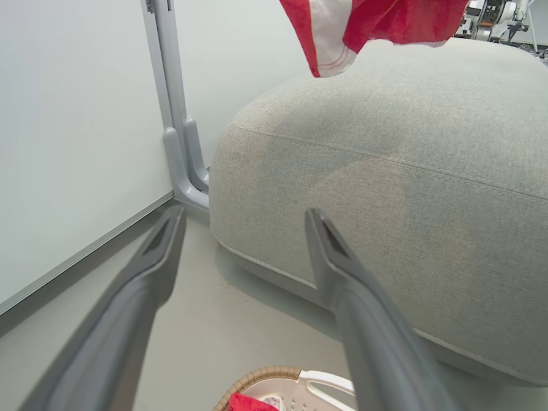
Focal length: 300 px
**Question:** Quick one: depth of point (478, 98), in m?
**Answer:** Roughly 0.391 meters.

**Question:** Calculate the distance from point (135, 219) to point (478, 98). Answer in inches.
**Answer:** Just about 24.0 inches.

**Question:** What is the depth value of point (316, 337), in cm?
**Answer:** I'd say 47.2 centimeters.

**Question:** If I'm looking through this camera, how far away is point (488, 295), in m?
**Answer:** 0.325 meters.

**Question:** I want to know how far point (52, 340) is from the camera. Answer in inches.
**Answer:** Point (52, 340) sits about 16.3 inches away.

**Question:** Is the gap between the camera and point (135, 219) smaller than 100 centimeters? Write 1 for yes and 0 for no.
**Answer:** 1

